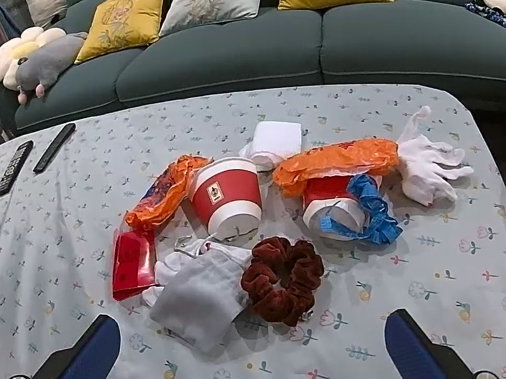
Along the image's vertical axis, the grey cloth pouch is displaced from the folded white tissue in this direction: down.
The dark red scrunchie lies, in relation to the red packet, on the right side of it in the image.
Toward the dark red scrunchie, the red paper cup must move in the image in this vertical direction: down.
